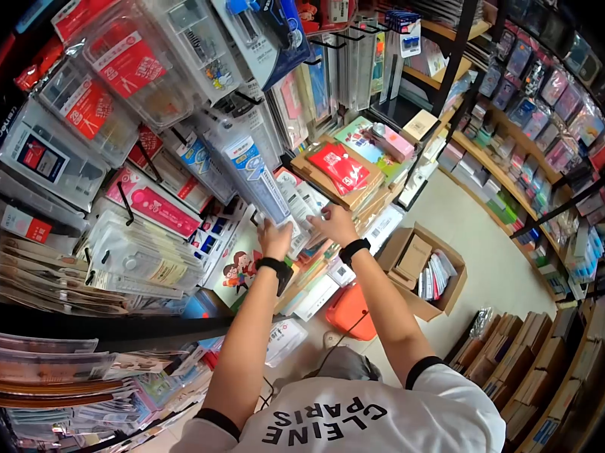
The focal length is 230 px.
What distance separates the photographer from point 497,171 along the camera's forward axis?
3.613 feet

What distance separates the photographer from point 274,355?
106.8 centimetres

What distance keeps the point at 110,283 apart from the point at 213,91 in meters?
0.252

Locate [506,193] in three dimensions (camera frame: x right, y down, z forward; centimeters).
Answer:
(147.6, -26.5, 118.2)

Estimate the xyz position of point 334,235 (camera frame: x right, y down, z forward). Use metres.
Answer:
(0.063, 0.017, 0.452)

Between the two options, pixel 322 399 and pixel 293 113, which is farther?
pixel 293 113

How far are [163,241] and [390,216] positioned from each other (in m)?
1.224

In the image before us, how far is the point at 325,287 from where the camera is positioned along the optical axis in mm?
1187

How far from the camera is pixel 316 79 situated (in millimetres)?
392

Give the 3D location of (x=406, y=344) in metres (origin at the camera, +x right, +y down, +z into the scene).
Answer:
(0.172, 0.192, 0.317)

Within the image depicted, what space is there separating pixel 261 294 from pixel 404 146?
1.749 feet

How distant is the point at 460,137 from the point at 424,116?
0.893m

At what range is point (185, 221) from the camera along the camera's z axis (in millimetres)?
369

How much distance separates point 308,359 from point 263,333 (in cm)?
104.0

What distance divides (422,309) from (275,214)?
3.475 feet

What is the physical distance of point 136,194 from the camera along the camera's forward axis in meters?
0.250

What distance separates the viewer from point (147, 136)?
24.3cm

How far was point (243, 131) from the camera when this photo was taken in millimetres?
254

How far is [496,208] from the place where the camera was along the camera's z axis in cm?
124.4
